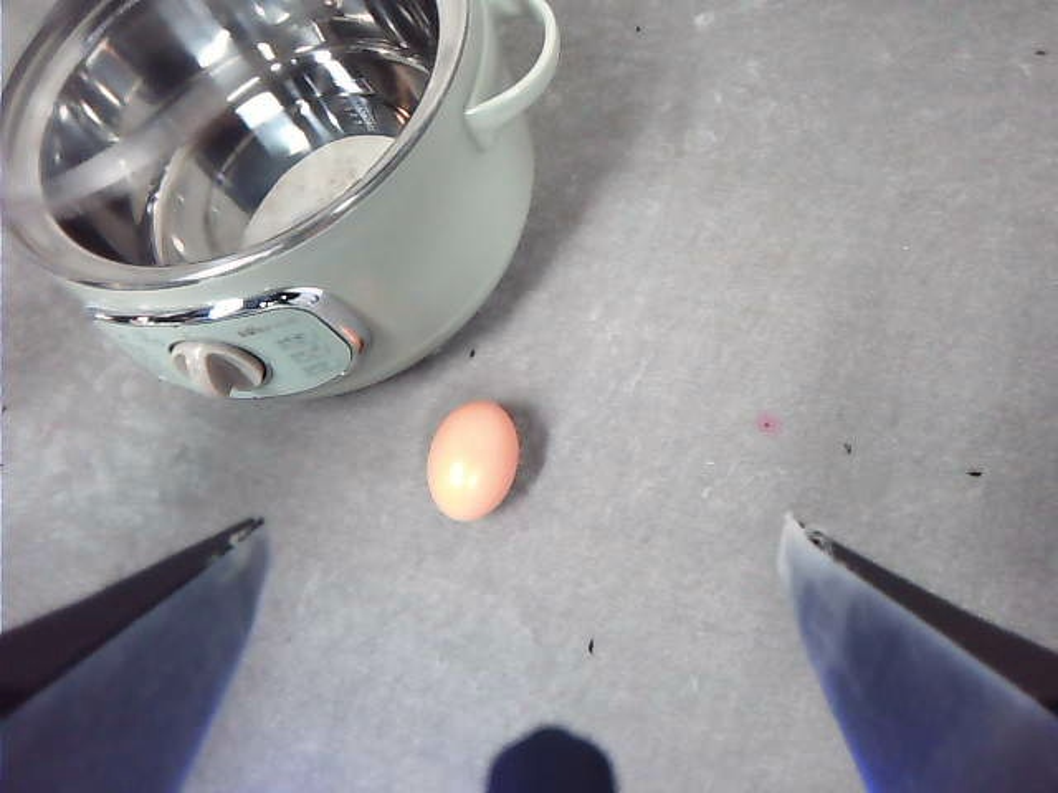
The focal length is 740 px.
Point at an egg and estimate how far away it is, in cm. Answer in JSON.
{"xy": [471, 463], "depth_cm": 34.2}
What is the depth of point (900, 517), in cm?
32.8
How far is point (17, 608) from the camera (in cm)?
40.4
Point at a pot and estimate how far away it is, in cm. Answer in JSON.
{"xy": [273, 190], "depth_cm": 45.2}
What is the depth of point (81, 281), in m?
0.306
